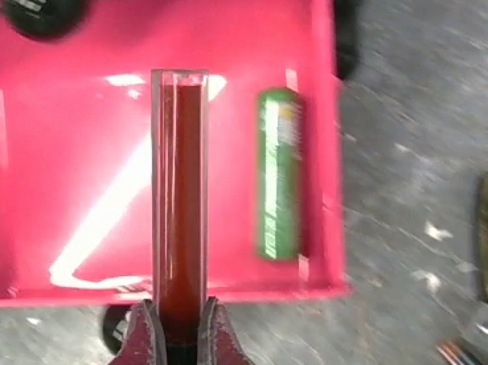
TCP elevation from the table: 160 mm
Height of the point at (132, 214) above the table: 66 mm
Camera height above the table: 305 mm
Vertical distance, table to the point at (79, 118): 71 mm
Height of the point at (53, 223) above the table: 66 mm
